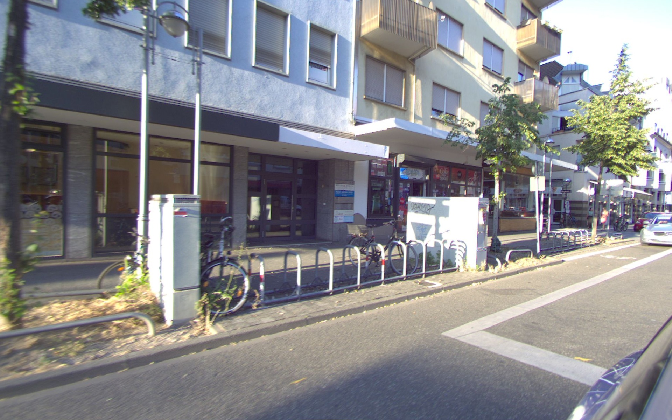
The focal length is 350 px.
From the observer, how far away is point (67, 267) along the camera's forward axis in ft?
21.7

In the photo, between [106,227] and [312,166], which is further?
[312,166]

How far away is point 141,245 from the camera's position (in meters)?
5.20

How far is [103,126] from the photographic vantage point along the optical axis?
7.51m

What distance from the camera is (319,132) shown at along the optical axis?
30.2 feet

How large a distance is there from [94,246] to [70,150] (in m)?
2.01

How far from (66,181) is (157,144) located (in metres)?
5.47

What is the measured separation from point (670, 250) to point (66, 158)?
18564mm

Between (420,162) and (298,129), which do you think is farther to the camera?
(420,162)

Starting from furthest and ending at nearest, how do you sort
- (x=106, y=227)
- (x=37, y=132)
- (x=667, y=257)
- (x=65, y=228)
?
(x=667, y=257)
(x=37, y=132)
(x=106, y=227)
(x=65, y=228)

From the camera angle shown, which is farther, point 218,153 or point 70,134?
point 218,153

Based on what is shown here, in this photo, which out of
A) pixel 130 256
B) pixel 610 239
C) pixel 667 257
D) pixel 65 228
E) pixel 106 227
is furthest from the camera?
pixel 610 239

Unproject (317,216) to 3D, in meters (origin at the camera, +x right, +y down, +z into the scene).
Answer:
(-0.48, 0.36, 12.27)

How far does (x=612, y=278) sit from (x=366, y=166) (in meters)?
7.51

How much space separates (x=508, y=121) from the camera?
9.73m

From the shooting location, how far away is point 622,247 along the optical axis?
43.7ft

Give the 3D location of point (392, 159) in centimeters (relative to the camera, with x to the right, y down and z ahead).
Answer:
(233, -171, 1332)

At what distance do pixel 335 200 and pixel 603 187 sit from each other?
14.2m

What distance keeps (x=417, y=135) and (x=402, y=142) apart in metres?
1.32

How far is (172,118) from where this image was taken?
6.80m

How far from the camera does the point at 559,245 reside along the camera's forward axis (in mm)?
12873

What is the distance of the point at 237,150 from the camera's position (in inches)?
371

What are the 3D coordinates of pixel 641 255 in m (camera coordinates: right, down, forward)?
(9.83, 1.51, 11.01)
